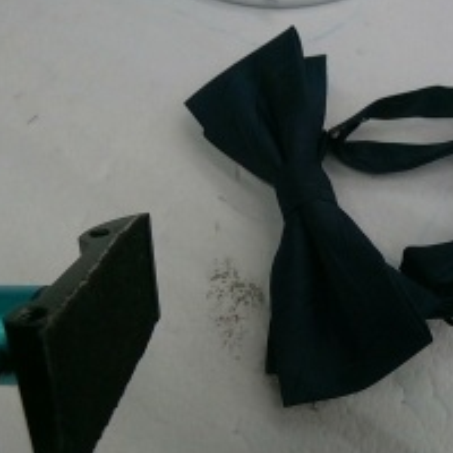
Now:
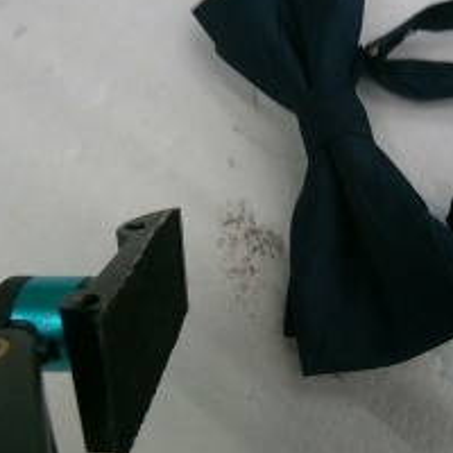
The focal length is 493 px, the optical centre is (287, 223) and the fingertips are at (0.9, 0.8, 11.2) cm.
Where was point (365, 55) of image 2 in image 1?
[328, 137]
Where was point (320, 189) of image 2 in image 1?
[294, 244]
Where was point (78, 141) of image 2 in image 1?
[82, 210]
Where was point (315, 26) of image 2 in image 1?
[288, 114]
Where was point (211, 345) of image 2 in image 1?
[202, 385]
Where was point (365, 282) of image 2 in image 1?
[335, 320]
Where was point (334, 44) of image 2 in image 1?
[303, 128]
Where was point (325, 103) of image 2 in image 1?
[297, 175]
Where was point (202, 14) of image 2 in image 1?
[194, 105]
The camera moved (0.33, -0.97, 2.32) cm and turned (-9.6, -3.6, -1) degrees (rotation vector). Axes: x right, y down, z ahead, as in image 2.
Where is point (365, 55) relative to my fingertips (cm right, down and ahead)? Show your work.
Match in image 1: (328, 137)
Lens distortion: small
With the camera's turn undone = (328, 137) rotated by (9.6, 3.6, 1) degrees = (364, 48)
Parallax in y = 48 - 55 = -7 px, too small to triangulate
Depth: about 13.7 cm
Right of the camera = (x - centre x) * depth / focal length = (365 - 287) * 13.7 / 493 = 2.2 cm
Down from the camera = (y - centre y) * depth / focal length = (55 - 223) * 13.7 / 493 = -4.7 cm
Offset = (right, down, depth) - fingertips = (2.2, -4.7, 13.7) - (0.9, 0.8, 11.2) = (1.3, -5.5, 2.5) cm
Between the fingers? no
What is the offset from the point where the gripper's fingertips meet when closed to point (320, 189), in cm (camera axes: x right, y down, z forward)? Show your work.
Match in image 1: (294, 244)
Lens distortion: small
With the camera's turn undone = (294, 244) rotated by (9.6, 3.6, 1) degrees = (326, 161)
Parallax in y = 161 - 189 = -28 px
Pixels from centre = 161 - 223 = -62 px
Depth = (focal length * move down - pixels from centre * move ahead) / parallax = (493 * (-0.97) - (-62) * 2.32) / (-28) = (-478.21 - (-143.84)) / (-28) = -334.37 / (-28) = 11.9 cm
Right of the camera = (x - centre x) * depth / focal length = (320 - 287) * 11.9 / 493 = 0.8 cm
Down from the camera = (y - centre y) * depth / focal length = (189 - 223) * 11.9 / 493 = -0.8 cm
Offset = (right, down, depth) - fingertips = (0.8, -0.8, 11.9) - (0.9, 0.8, 11.2) = (-0.1, -1.6, 0.7) cm
Between the fingers? maybe
